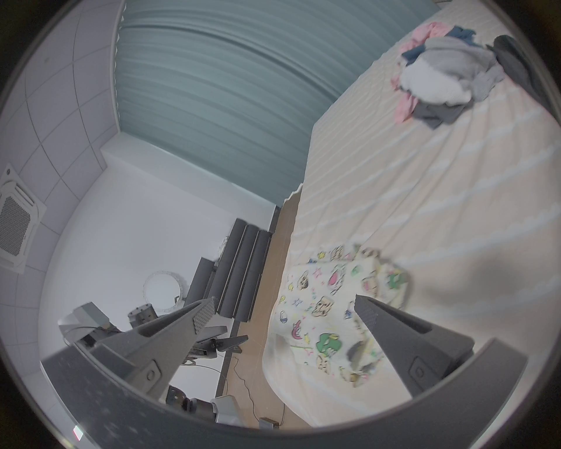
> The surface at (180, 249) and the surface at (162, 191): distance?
About 81.7 centimetres, straight-line.
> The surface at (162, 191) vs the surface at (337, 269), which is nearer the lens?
That's the surface at (337, 269).
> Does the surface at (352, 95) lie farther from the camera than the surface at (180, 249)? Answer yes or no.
No
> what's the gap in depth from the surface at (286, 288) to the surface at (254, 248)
151.5 centimetres farther.
